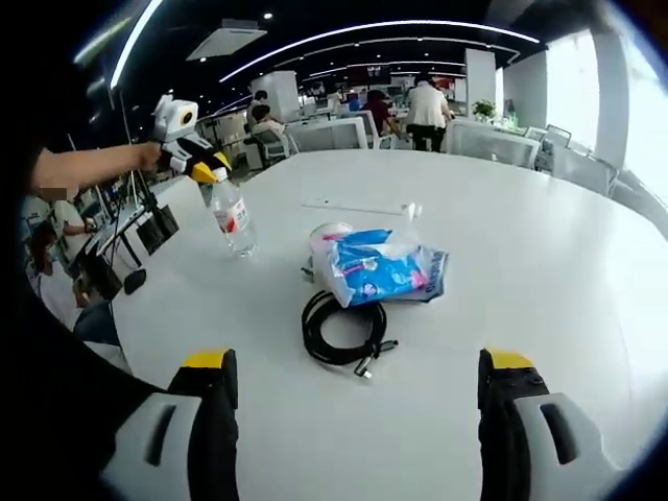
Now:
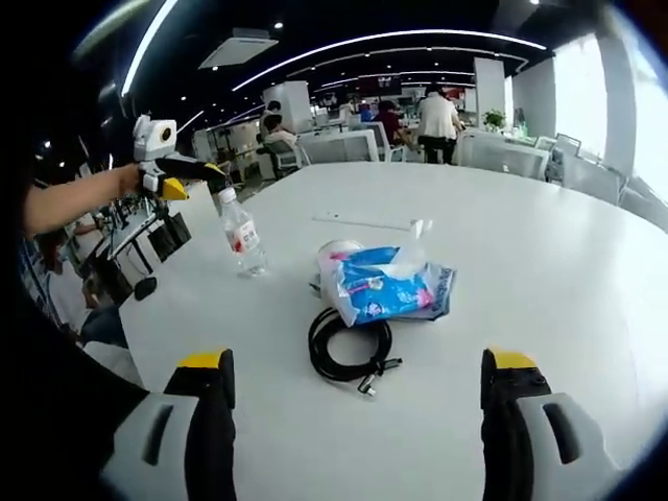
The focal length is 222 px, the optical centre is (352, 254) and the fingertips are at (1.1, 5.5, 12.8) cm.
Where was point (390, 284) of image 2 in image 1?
[385, 265]
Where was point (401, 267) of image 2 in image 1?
[395, 247]
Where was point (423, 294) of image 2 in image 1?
[416, 276]
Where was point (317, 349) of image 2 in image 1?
[311, 332]
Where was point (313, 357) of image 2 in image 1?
[307, 341]
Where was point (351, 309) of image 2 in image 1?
[346, 289]
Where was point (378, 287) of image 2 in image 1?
[372, 268]
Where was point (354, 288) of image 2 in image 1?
[349, 269]
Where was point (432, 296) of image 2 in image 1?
[425, 278]
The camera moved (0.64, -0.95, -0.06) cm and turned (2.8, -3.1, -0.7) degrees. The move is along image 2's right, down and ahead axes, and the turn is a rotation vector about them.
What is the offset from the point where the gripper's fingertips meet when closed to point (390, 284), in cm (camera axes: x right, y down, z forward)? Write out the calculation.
In image 1: (385, 265)
Lens distortion: small
With the camera's turn undone = (385, 265) rotated by (-2.8, 3.1, 0.7) degrees = (397, 277)
Disparity in x = 397 - 390 = 7 px, too small to triangulate
Depth: about 26.4 cm
Right of the camera = (x - centre x) * depth / focal length = (390 - 352) * 26.4 / 222 = 4.5 cm
Down from the camera = (y - centre y) * depth / focal length = (284 - 254) * 26.4 / 222 = 3.6 cm
From the fingertips = (right, down, depth) - fingertips = (4.5, 3.6, 26.4) - (1.1, 5.5, 12.8) = (3.4, -1.9, 13.6) cm
Between the fingers? no
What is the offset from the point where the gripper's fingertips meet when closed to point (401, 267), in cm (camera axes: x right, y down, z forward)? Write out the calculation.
In image 1: (395, 247)
Lens distortion: small
With the camera's turn undone = (395, 247) rotated by (-2.8, 3.1, 0.7) degrees = (408, 258)
Disparity in y = 258 - 267 = -9 px, too small to triangulate
Depth: about 22.8 cm
Right of the camera = (x - centre x) * depth / focal length = (401 - 352) * 22.8 / 222 = 5.0 cm
Down from the camera = (y - centre y) * depth / focal length = (267 - 254) * 22.8 / 222 = 1.3 cm
From the fingertips = (right, down, depth) - fingertips = (5.0, 1.3, 22.8) - (1.1, 5.5, 12.8) = (3.9, -4.2, 10.0) cm
Between the fingers? no
